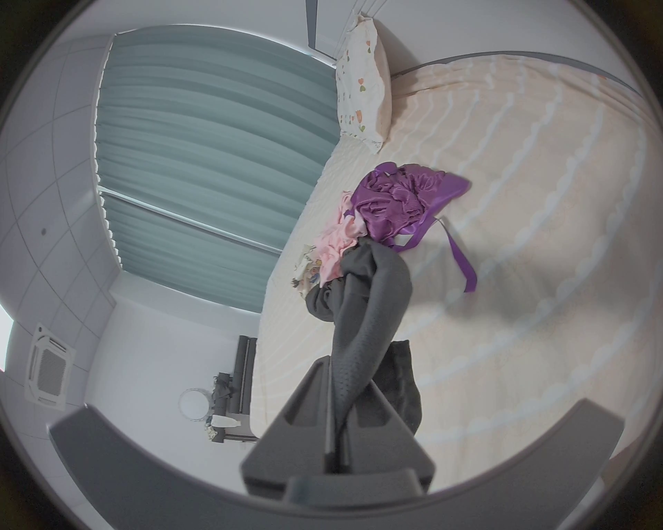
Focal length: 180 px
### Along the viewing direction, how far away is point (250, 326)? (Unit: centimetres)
280.3 centimetres

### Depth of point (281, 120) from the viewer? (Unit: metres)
1.126 metres

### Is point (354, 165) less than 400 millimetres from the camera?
no

